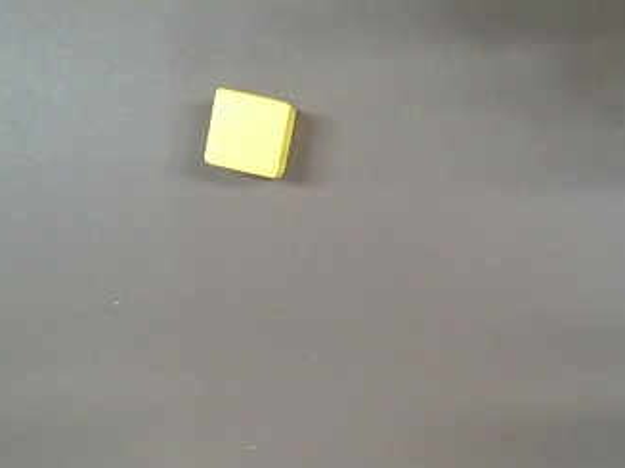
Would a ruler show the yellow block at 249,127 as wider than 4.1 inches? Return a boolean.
False

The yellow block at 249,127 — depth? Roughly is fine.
49 centimetres.

